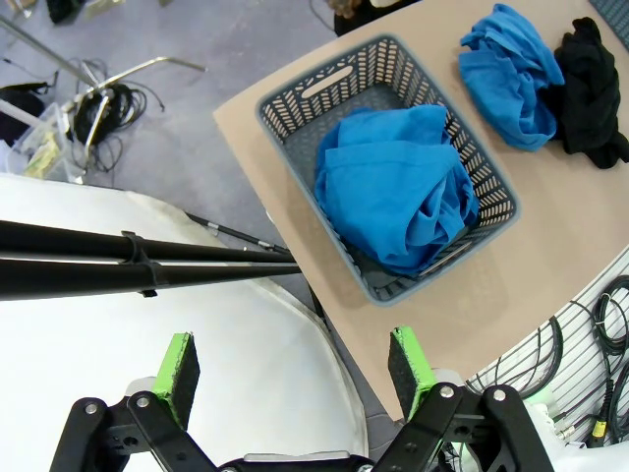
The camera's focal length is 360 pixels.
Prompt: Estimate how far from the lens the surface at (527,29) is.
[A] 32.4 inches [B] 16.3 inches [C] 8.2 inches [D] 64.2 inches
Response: [B] 16.3 inches

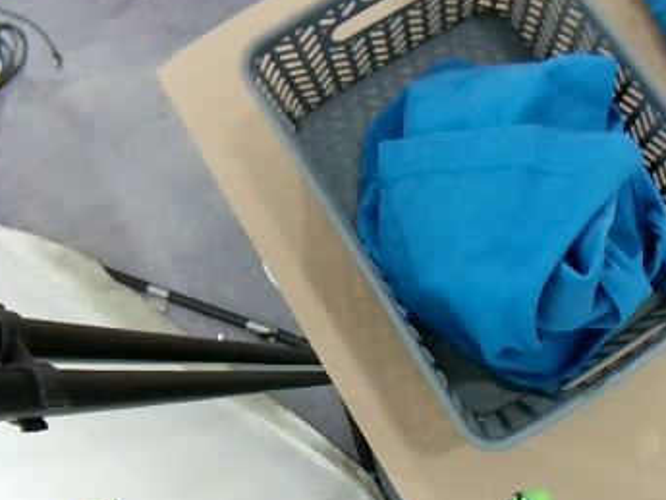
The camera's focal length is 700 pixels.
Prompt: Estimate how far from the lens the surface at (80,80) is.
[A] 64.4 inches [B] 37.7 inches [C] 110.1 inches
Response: [A] 64.4 inches

